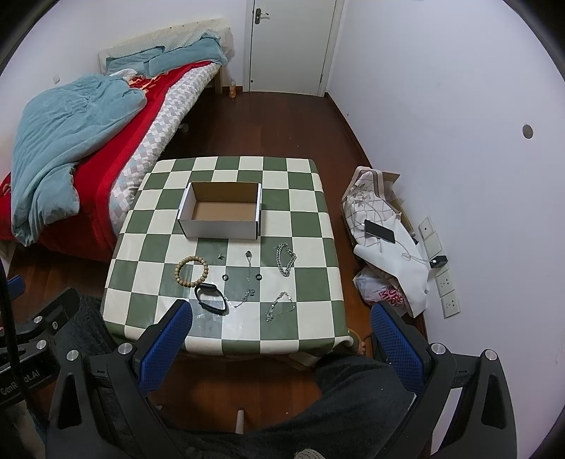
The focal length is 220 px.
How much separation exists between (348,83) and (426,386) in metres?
2.17

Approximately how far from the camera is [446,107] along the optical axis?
1.962 feet

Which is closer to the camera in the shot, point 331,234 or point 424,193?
point 331,234

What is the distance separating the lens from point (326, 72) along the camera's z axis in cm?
188.5

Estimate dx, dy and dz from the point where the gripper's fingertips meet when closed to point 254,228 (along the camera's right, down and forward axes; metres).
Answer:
(-0.062, -0.062, 0.351)

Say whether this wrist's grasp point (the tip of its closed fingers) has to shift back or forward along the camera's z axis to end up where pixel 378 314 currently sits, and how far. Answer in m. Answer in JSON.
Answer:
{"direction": "back", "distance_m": 0.031}

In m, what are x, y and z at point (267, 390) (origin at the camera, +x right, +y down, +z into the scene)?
(-0.053, 0.568, 0.676)

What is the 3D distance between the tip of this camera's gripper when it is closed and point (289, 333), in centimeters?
32.0

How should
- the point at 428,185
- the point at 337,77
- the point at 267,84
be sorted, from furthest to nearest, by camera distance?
the point at 267,84 → the point at 337,77 → the point at 428,185

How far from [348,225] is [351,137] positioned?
3.442 feet

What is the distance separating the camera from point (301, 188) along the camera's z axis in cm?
62.9

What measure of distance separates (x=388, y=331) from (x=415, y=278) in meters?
0.79

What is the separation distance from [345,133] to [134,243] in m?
1.83

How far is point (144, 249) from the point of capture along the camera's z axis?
0.47 m

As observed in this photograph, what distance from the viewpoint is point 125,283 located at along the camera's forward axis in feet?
1.36

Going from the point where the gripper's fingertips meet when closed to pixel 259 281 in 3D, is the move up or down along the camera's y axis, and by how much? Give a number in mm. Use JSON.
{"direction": "down", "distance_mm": 54}

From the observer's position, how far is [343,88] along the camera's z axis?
1.65 m

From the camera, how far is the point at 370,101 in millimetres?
1241

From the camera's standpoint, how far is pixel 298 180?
646 mm

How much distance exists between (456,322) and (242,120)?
6.591ft

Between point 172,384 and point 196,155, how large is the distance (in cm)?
136.5

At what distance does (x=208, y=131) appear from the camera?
5.018 feet

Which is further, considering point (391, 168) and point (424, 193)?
point (391, 168)

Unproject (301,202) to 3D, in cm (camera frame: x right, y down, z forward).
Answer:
(5.5, -10.4, 59.8)

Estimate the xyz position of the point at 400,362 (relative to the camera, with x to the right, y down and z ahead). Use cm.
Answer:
(5.0, 5.2, 7.1)

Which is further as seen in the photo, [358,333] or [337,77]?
[337,77]

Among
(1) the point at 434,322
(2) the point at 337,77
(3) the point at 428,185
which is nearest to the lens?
(1) the point at 434,322
